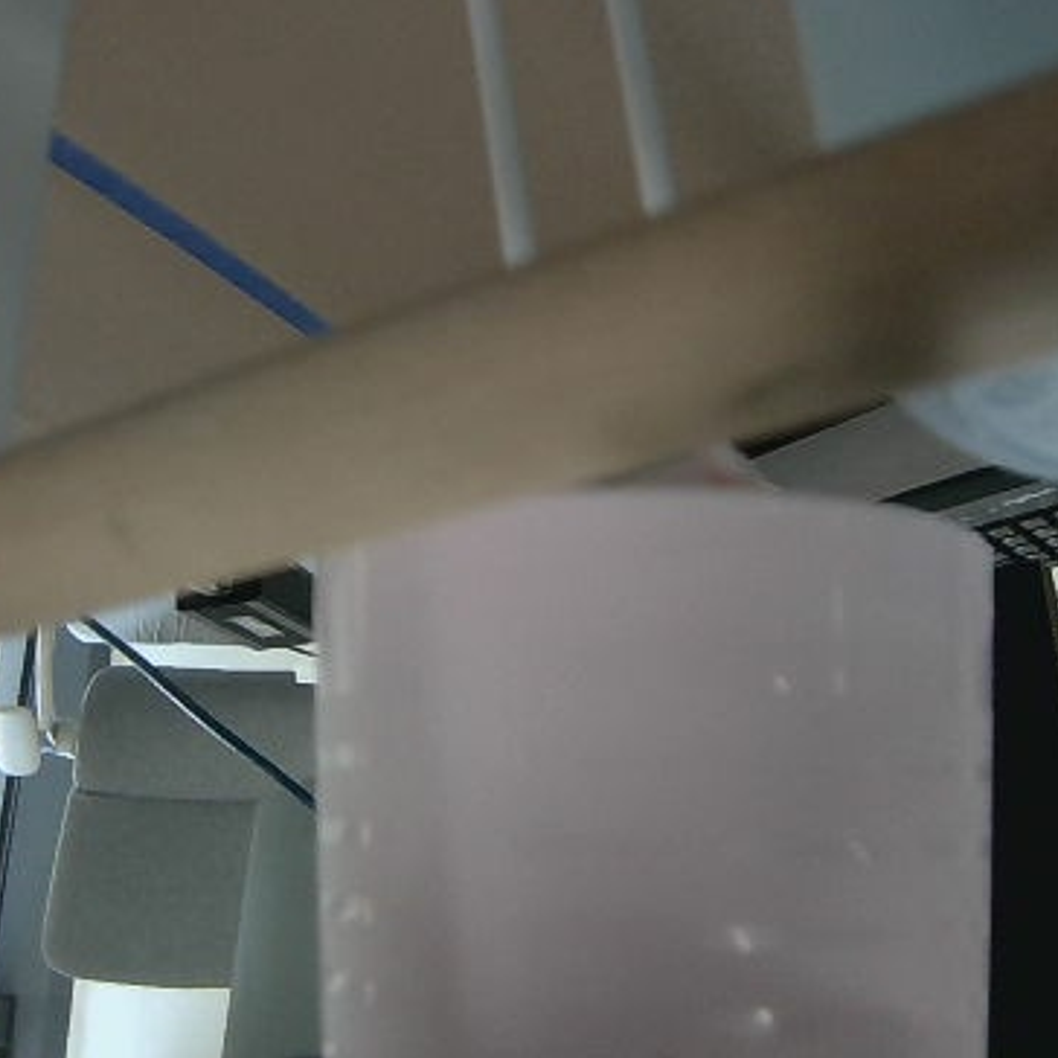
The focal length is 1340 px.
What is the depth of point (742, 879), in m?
0.092
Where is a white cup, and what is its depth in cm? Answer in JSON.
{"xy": [655, 742], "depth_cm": 9.2}
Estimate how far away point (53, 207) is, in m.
0.341
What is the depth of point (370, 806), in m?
0.102
